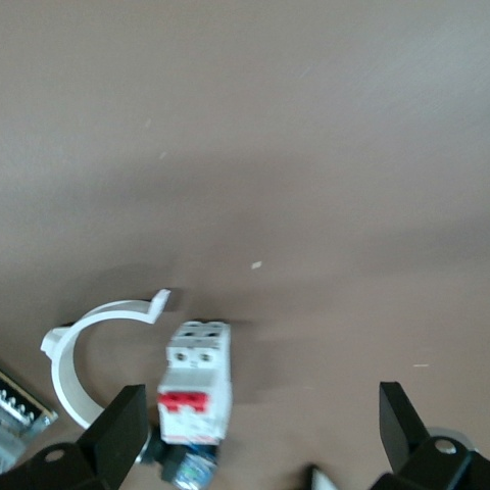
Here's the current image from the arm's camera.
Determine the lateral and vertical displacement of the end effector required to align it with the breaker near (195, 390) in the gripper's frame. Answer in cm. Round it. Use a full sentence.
Aligning the claw with the breaker near (195, 390) in the gripper frame takes 5 centimeters left and 4 centimeters down.
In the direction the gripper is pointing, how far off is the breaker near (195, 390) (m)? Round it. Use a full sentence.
The approach-axis offset between the TCP and the breaker near (195, 390) is 0.09 meters.
